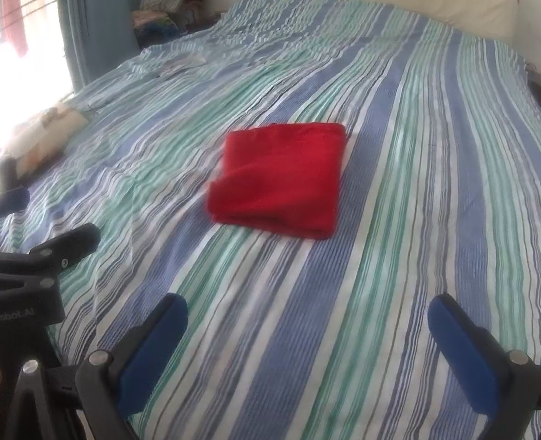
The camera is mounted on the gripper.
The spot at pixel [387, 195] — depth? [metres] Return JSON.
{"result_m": 0.413}
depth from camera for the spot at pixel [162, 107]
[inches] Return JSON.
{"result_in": 27.6}
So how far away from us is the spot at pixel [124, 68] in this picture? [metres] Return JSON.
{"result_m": 1.040}
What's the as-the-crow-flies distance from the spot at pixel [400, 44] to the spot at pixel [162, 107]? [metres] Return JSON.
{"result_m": 1.026}
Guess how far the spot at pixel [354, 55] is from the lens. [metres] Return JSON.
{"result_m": 0.935}
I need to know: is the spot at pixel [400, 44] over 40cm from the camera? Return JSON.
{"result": true}
